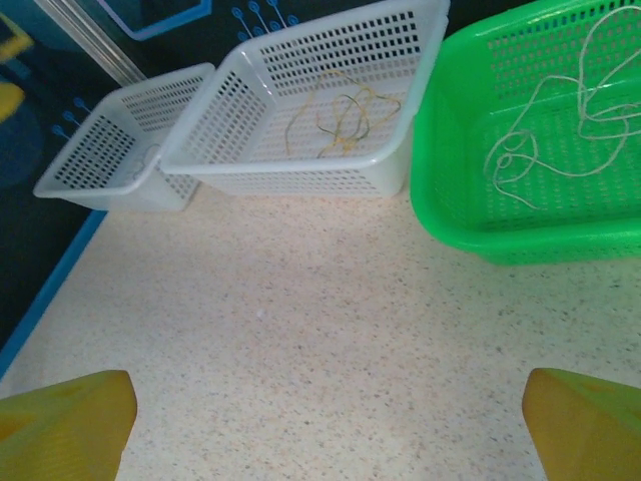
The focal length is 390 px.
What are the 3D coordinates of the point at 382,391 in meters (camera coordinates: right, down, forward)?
(0.053, 0.129, 0.345)

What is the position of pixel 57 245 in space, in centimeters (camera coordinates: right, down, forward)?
(-51.1, 0.1, 75.1)

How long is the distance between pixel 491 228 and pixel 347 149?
225mm

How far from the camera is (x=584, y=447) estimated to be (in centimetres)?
7.4

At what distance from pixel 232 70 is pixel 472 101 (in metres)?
0.367

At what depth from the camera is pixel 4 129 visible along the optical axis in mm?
673

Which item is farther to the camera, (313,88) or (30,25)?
(30,25)

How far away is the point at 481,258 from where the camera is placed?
36.4 centimetres

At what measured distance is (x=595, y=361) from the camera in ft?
0.939

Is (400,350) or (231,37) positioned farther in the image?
(231,37)

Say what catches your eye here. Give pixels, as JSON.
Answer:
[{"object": "green basket", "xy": [471, 224]}]

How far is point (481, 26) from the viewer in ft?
1.279

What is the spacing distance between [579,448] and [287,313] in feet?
1.221

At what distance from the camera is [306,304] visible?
0.429 m

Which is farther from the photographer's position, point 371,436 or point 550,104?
point 550,104

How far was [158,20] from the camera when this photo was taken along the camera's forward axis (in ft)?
2.328

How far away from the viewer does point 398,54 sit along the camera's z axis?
514 mm

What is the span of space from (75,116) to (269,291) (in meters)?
0.606
